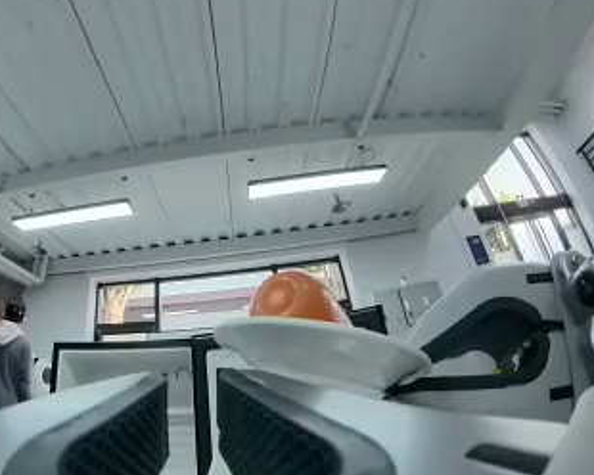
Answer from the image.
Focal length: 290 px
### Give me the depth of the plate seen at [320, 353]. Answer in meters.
0.13

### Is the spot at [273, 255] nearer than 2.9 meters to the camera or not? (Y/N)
N

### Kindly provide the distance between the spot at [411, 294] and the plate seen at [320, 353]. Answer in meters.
3.79

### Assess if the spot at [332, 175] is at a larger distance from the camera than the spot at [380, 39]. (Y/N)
Y

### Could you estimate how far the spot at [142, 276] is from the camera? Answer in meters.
3.63

